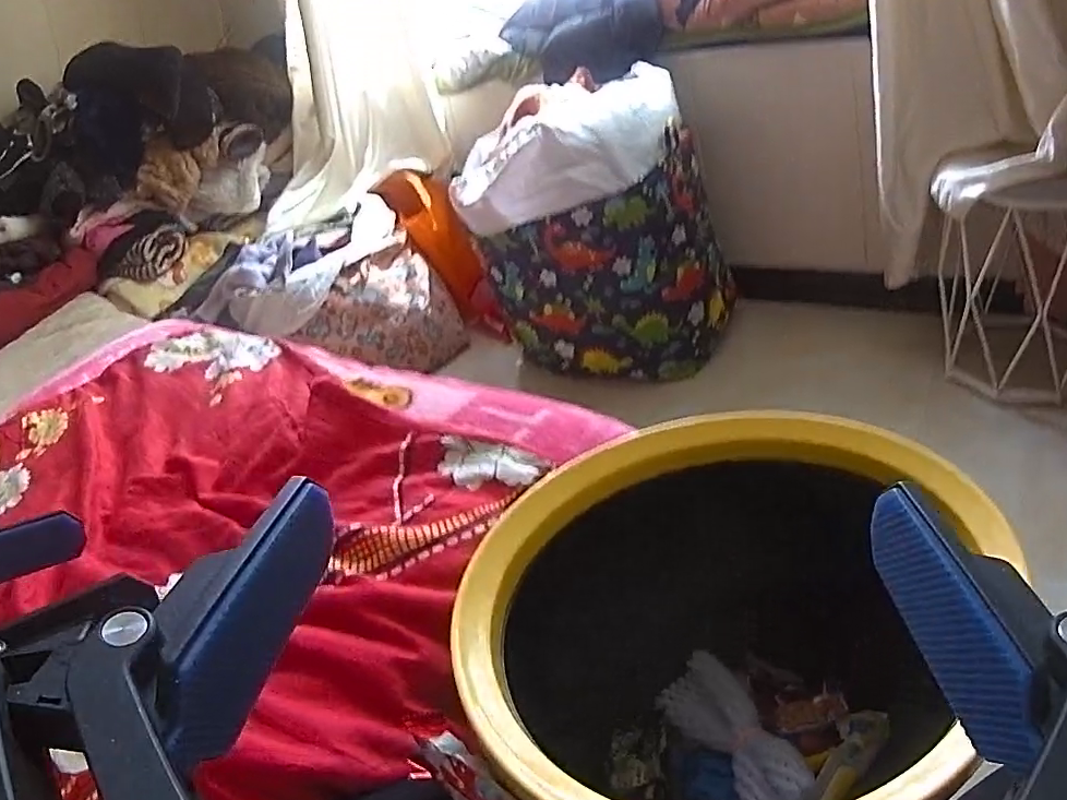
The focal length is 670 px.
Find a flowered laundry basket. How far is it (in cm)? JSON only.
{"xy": [622, 287], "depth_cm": 134.2}
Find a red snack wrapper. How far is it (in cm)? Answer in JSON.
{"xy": [441, 755], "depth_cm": 22.8}
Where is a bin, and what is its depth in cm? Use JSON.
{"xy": [695, 533], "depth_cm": 40.8}
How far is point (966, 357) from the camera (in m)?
1.246
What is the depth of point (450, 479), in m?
0.431
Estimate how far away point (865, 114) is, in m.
1.344
